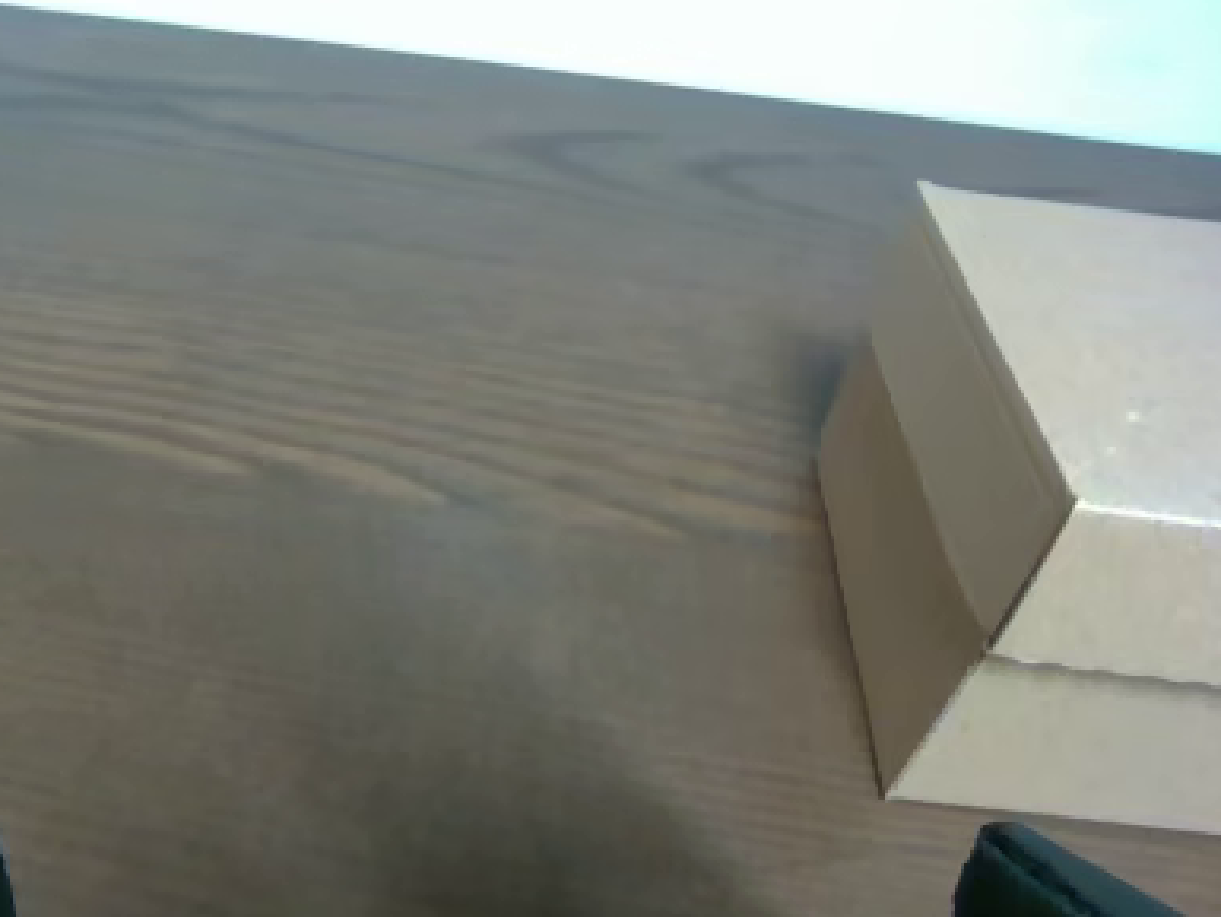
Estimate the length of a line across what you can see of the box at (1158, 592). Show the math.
True size ≈ 15.8 cm
Opposite edges: (1132, 822), (1200, 222)
Size in the image = sqrt((1200 - 1132)^2 + (822 - 222)^2) = 604 px
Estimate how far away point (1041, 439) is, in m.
0.199
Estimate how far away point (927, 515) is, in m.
0.247
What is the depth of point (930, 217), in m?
0.265
